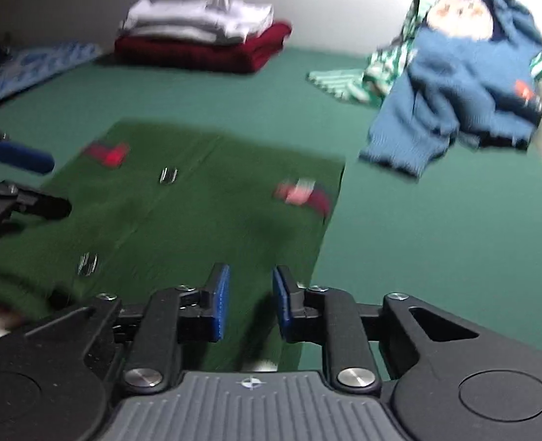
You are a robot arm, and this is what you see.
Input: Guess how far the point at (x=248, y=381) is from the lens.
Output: 59 millimetres
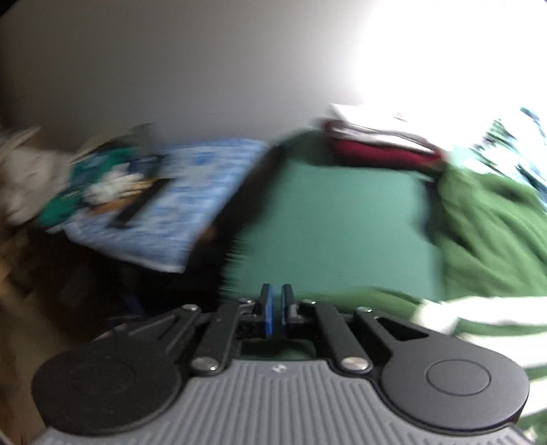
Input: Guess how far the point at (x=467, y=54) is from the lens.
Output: 432 millimetres
